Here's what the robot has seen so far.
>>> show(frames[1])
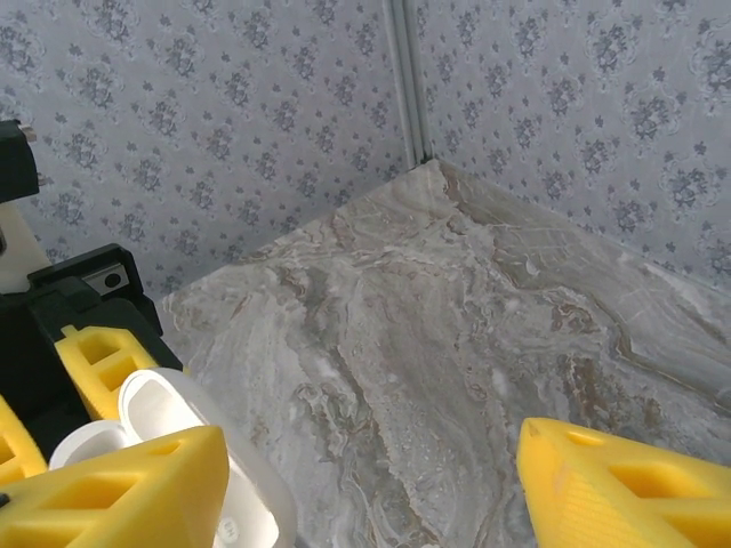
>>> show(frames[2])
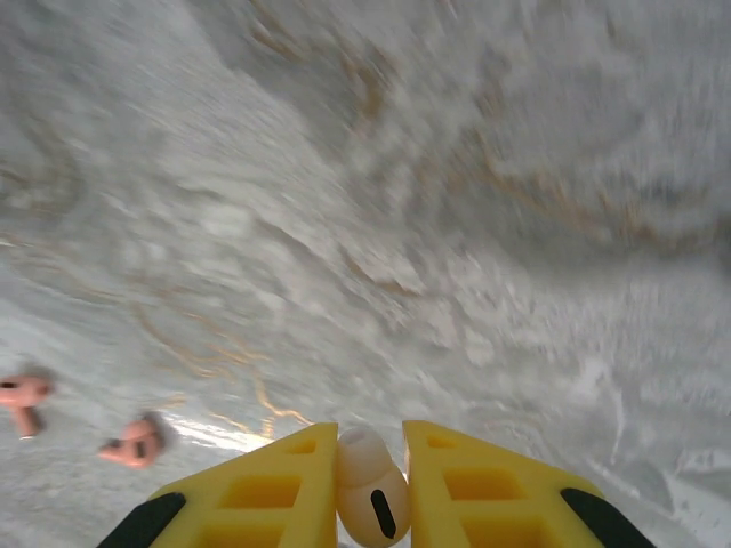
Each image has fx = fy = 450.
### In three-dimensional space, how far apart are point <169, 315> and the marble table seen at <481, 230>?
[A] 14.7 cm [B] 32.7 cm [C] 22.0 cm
[A]

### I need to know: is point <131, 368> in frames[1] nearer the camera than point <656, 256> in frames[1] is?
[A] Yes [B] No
[A]

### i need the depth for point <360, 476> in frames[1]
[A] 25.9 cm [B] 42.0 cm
[B]

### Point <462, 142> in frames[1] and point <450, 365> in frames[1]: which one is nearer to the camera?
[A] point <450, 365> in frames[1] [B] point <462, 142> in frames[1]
[A]

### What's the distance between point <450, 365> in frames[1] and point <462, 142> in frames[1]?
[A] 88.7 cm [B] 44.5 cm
[B]

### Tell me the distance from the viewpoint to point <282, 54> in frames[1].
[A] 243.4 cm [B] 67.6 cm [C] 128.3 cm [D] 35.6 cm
[B]

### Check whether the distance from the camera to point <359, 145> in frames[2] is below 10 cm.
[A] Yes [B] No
[B]

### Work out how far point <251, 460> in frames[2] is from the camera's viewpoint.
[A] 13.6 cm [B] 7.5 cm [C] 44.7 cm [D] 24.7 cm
[B]

